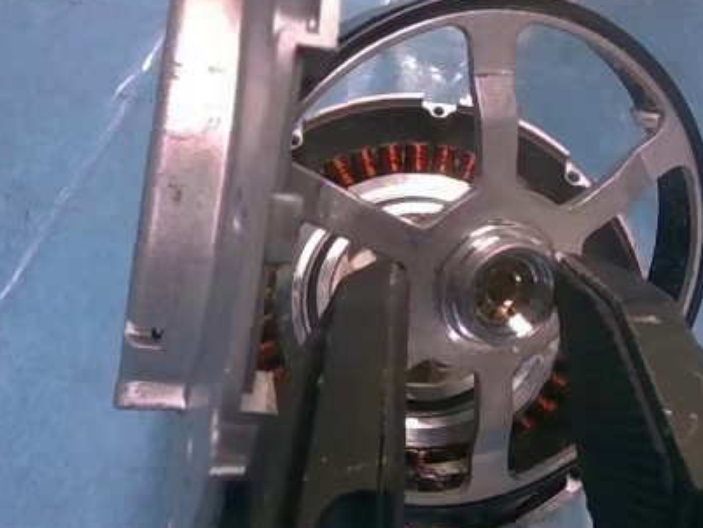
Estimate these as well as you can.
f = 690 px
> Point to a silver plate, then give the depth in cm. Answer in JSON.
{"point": [221, 217], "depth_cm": 8}
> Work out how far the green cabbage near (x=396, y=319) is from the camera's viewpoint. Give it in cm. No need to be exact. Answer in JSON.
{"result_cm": null}
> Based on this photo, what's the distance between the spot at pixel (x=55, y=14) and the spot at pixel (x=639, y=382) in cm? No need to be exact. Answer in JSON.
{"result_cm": 21}
